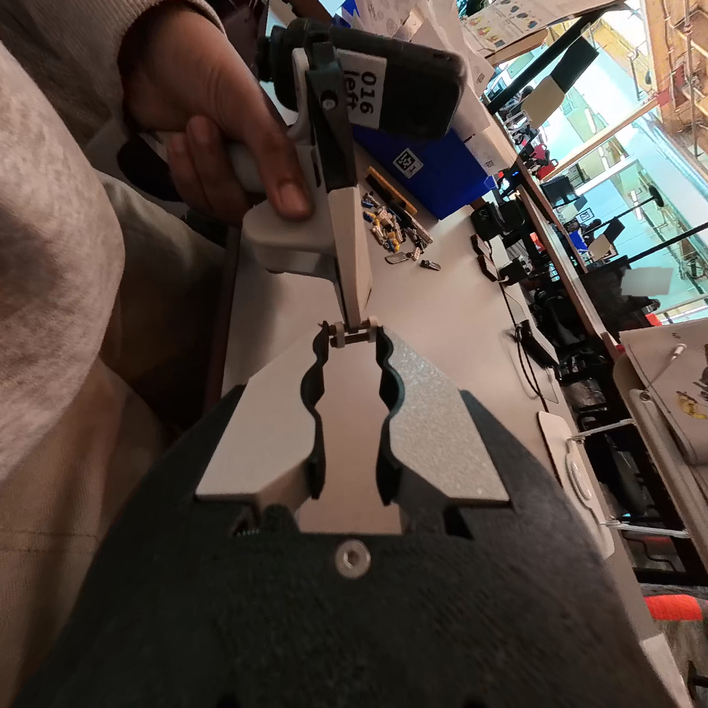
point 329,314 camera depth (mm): 252
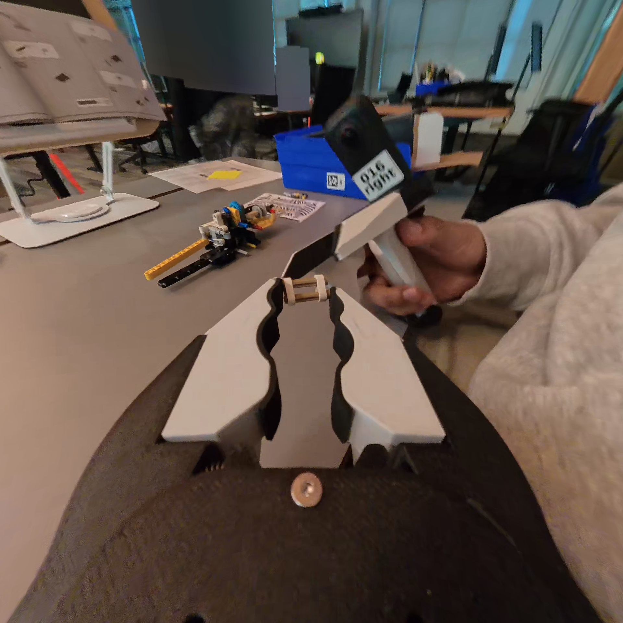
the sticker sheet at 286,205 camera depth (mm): 515
